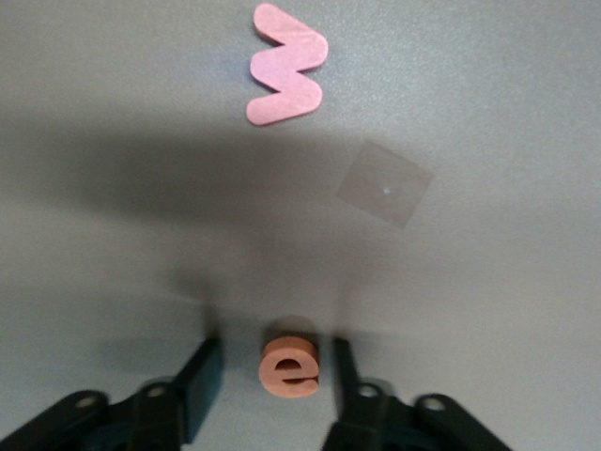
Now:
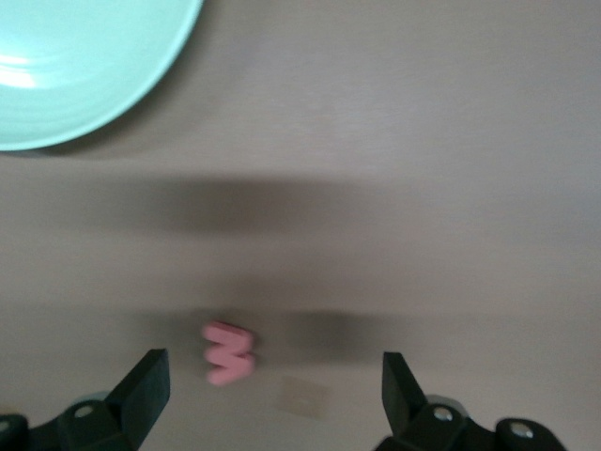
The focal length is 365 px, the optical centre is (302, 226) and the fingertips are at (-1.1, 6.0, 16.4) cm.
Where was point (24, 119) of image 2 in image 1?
out of view
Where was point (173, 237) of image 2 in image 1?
out of view
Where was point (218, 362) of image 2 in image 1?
[266, 79]
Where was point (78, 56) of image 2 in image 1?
out of view
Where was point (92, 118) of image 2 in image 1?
out of view
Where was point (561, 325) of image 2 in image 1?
out of view
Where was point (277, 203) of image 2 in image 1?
out of view
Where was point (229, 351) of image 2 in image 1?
[288, 57]
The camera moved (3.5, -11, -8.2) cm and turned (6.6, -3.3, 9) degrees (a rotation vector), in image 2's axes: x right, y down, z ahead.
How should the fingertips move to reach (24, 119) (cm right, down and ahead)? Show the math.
In image 1: out of view, so can't triangulate
Estimated depth ≈ 17.0 cm
Right of the camera ≈ -13.1 cm
Down from the camera ≈ -5.1 cm
Offset = (right, down, depth) - fingertips = (-13.1, -5.1, 17.0) - (-1.1, 6.0, 16.4) = (-12.0, -11.1, 0.6) cm
Between the fingers? no
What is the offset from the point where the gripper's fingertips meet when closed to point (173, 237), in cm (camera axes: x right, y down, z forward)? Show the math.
In image 1: out of view, so can't triangulate
Estimated depth ≈ 19.9 cm
Right of the camera = (x - centre x) * depth / focal length = (173 - 302) * 19.9 / 365 = -7.0 cm
Down from the camera = (y - centre y) * depth / focal length = (237 - 226) * 19.9 / 365 = 0.6 cm
Offset = (right, down, depth) - fingertips = (-7.0, 0.6, 19.9) - (-1.1, 6.0, 16.4) = (-5.9, -5.4, 3.5) cm
Between the fingers? no
